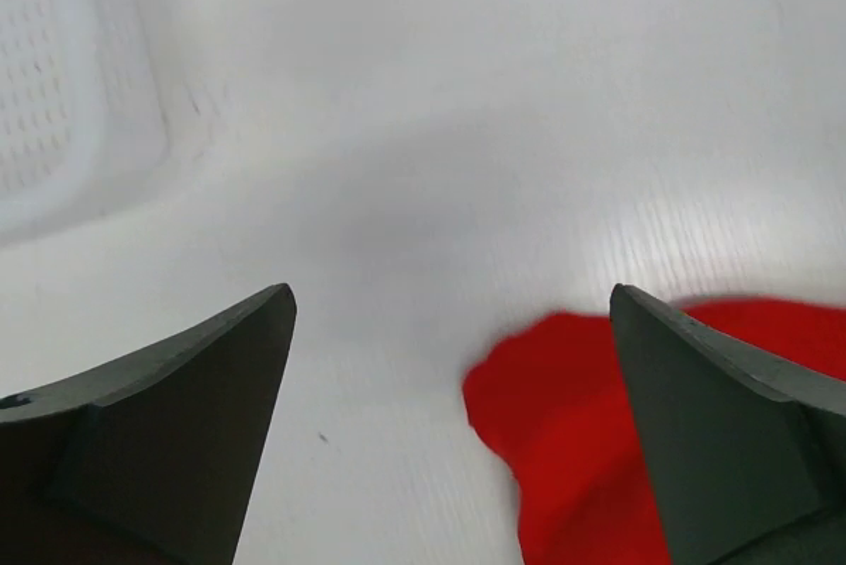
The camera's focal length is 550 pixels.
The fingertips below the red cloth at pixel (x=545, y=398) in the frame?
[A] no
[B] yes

A

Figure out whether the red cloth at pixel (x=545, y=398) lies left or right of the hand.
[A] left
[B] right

B

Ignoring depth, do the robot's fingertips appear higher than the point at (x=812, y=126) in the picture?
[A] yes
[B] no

B

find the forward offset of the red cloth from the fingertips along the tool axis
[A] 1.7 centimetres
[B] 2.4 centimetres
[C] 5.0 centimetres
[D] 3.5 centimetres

D

